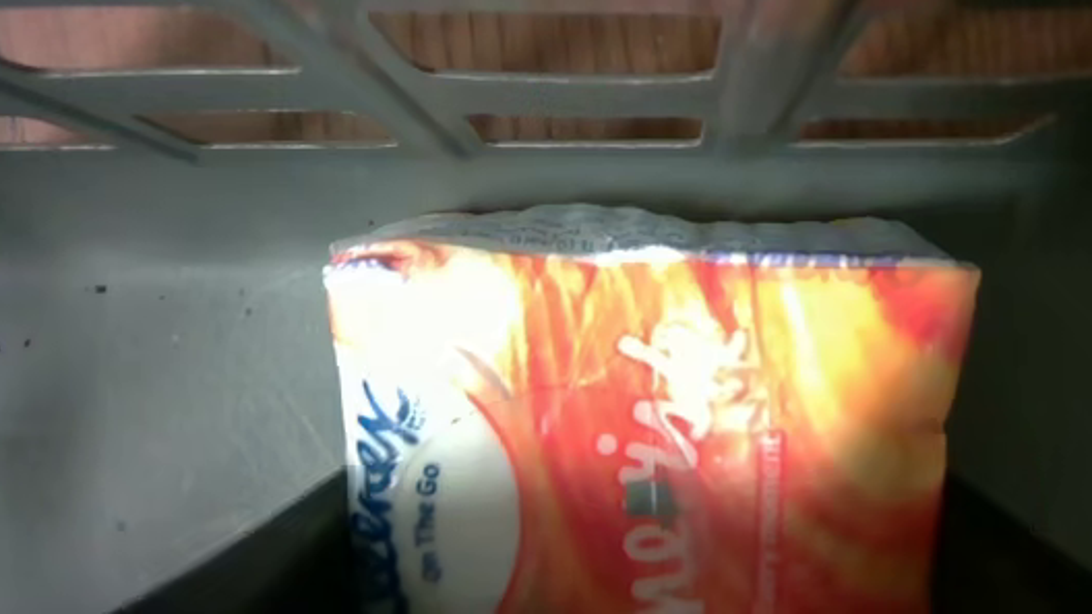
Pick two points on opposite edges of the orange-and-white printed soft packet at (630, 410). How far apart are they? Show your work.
Actual span: about 6.1 cm
Edge pixels: (346, 410), (946, 410)
Span in pixels = 946 - 346 = 600 px
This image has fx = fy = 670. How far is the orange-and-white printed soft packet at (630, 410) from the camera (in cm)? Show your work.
Distance from the camera = focal length * actual span / span in pixels = 670 * 6.1 / 600 = 6.8 cm
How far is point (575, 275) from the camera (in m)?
0.067
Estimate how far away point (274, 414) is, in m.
0.106
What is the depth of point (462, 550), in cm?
6.9
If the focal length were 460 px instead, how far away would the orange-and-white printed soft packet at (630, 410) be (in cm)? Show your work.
Distance from the camera = focal length * actual span / span in pixels = 460 * 6.1 / 600 = 4.7 cm
